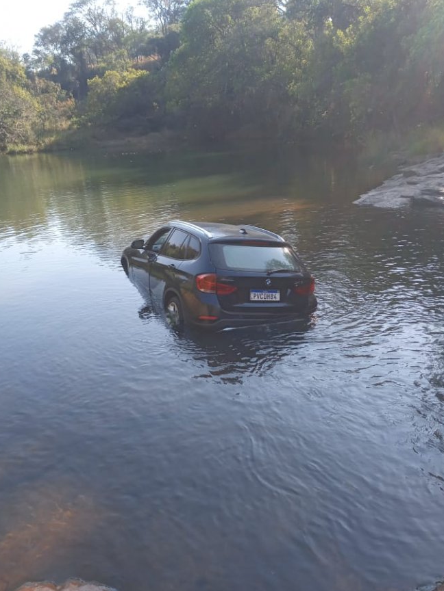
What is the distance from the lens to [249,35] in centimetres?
5315

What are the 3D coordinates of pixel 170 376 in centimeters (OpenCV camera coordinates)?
(-64, 101, 736)

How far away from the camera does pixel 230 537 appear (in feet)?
14.4

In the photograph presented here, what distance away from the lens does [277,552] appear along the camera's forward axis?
4.24 metres

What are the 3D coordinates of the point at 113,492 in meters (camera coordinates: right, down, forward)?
(-0.92, 1.67, 5.01)

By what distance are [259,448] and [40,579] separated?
228 centimetres

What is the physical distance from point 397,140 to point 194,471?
31970 mm

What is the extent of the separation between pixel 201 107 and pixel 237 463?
6461cm

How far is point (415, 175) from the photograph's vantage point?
938 inches

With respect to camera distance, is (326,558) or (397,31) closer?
(326,558)

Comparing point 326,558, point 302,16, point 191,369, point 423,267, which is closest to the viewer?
point 326,558

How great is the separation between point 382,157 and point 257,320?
2728 centimetres

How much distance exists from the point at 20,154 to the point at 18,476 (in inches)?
2823

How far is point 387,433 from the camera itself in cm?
583

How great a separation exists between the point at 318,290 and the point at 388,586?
7.23m

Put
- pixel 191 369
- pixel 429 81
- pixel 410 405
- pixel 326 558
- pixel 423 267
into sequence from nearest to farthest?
pixel 326 558 → pixel 410 405 → pixel 191 369 → pixel 423 267 → pixel 429 81

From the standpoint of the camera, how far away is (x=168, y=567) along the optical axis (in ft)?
13.6

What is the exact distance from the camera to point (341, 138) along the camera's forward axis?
4533 cm

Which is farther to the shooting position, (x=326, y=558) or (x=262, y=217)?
(x=262, y=217)

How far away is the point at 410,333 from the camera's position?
8.42 meters

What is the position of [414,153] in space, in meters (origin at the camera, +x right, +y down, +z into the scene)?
(9.79, -7.22, 29.59)

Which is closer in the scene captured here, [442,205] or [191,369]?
[191,369]

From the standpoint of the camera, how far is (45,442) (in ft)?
19.4
